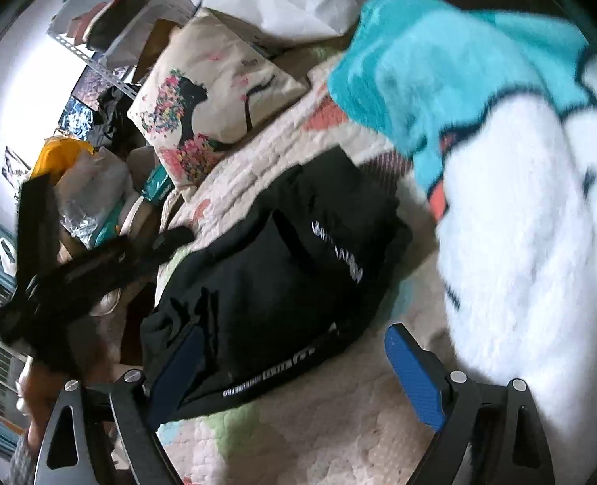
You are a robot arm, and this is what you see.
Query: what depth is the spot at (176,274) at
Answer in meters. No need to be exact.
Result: 0.32 meters
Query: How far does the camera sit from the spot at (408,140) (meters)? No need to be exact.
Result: 0.17 meters
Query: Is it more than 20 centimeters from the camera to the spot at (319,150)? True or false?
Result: True
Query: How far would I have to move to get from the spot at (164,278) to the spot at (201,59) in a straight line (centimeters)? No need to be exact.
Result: 47 centimeters
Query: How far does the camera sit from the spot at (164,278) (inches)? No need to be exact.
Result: 18 inches
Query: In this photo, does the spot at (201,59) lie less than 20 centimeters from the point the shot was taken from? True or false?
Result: False
